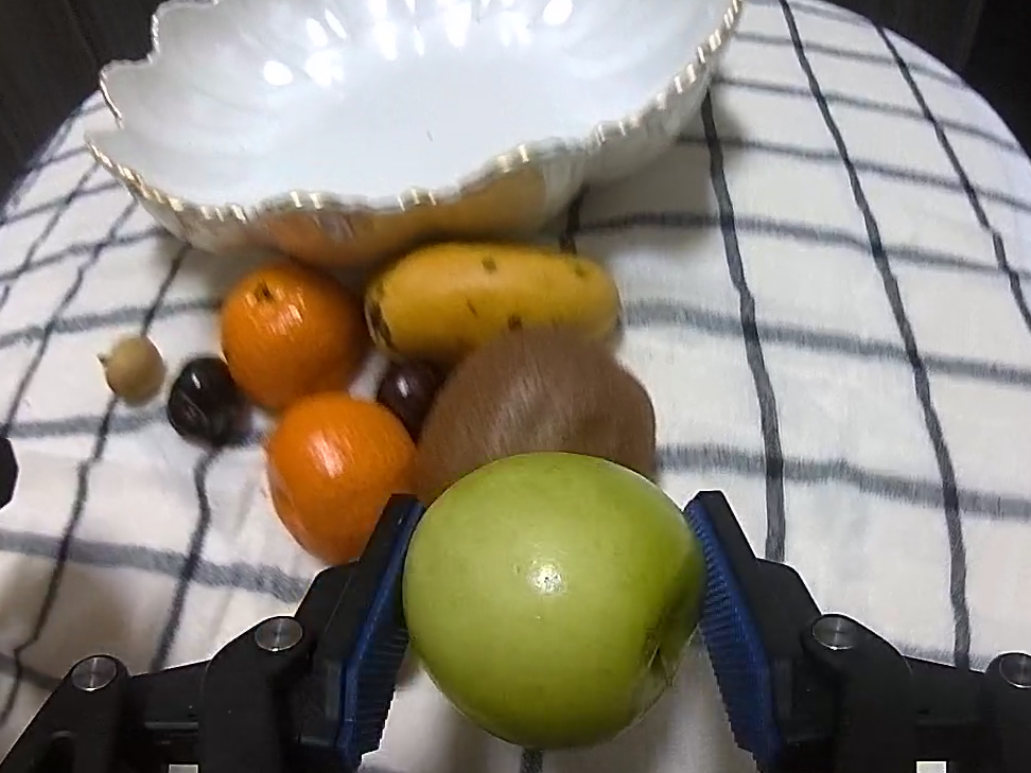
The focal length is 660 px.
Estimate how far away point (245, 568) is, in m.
0.172
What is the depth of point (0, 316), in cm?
24.2
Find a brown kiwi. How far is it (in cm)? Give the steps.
Location: (541, 389)
Edges: (425, 421), (648, 395)
Apparent span = √((648 - 425)² + (421 - 395)²) = 225 px
Physical span ≈ 5.5 cm
Distance from the camera = focal length · physical span / apparent span = 660 · 5.5 / 225 = 16.1 cm
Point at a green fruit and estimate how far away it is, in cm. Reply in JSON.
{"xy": [553, 580], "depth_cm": 8.2}
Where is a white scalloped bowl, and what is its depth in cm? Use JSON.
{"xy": [382, 87], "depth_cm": 31.6}
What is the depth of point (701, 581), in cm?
9.4
